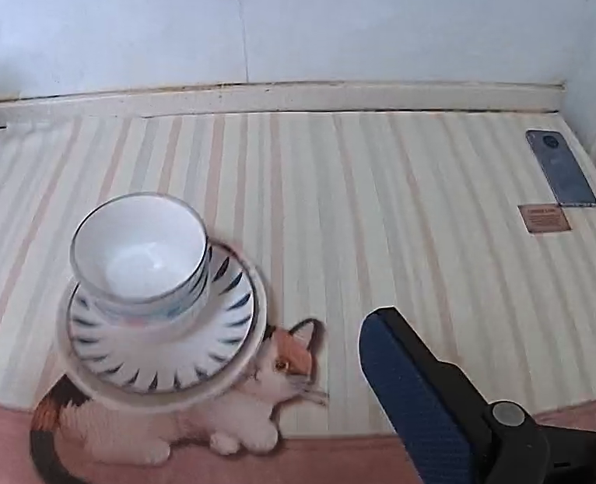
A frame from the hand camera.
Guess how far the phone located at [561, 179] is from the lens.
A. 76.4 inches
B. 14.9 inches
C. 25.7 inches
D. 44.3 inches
C. 25.7 inches
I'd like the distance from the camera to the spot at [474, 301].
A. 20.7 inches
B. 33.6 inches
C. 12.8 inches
A. 20.7 inches
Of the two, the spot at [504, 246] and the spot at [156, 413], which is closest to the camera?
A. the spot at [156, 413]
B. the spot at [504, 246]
A. the spot at [156, 413]
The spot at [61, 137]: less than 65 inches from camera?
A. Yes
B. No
A. Yes
